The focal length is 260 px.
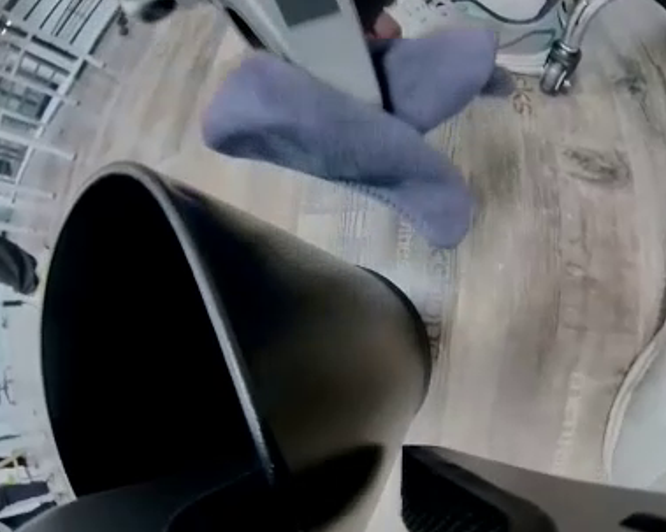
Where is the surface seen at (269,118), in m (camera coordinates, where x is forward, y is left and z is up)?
(0.103, 0.026, 0.060)

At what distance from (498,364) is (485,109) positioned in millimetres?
294

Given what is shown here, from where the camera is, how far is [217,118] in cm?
11.4

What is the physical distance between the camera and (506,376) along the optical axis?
0.709ft

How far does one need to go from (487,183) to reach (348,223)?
0.535 ft

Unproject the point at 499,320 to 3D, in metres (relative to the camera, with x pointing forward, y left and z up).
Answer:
(0.231, -0.166, -0.049)

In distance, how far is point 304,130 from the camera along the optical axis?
0.346ft

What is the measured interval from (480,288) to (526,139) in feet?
0.600

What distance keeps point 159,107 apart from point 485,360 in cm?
92.5

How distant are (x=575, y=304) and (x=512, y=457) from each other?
173mm

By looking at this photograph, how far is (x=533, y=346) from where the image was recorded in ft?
0.693

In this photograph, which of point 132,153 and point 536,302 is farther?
point 132,153

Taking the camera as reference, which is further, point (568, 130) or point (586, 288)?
point (568, 130)

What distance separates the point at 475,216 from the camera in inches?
10.28

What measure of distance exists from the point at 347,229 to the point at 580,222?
259 mm

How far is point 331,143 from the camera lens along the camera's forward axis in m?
0.110

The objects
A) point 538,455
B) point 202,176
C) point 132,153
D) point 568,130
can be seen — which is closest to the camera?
point 538,455

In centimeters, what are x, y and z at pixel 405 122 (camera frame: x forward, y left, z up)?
(11.5, -3.1, 6.7)

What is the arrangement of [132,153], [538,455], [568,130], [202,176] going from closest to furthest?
[538,455], [568,130], [202,176], [132,153]

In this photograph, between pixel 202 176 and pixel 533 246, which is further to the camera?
pixel 202 176

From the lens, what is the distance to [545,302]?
0.215 metres

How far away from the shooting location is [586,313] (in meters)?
0.194

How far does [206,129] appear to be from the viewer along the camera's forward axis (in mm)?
122
